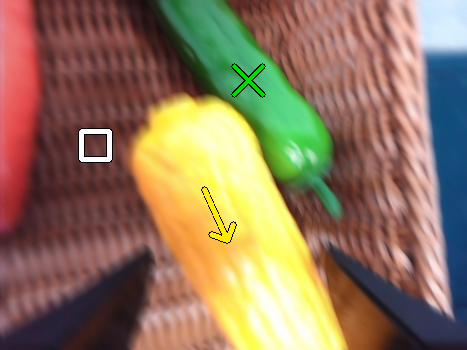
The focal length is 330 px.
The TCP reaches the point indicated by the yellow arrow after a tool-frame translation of 0 centimeters to the left, 1 centimeter up and 1 centimeter back.
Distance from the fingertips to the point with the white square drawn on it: 8 centimeters.
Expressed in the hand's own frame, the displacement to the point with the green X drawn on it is 0 centimeters to the right, 6 centimeters up and 4 centimeters forward.
